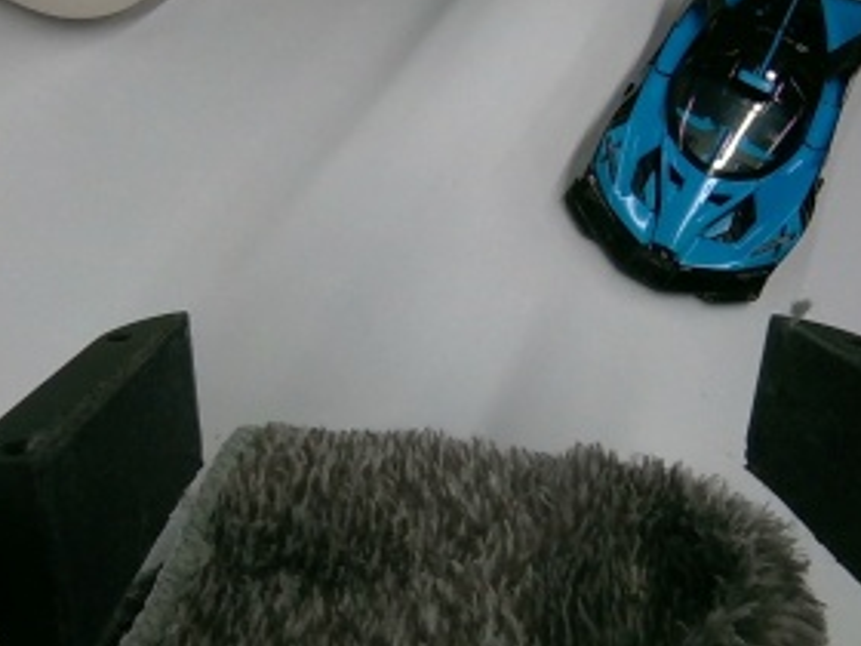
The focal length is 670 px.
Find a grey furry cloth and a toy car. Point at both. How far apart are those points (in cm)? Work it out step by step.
Grey furry cloth: pixel (404, 552), depth ≈ 12.6 cm
Toy car: pixel (693, 192), depth ≈ 20.1 cm
Offset in the image plane ≈ 11.8 cm
Depth offset = 20.1 − 12.6 = 7.5 cm
Total distance = √(offset in the image plane² + depth offset²) = √(11.8² + 7.5²) = 14.0 cm
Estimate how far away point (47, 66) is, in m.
0.226
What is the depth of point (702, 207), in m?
0.200
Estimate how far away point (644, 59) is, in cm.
25.5
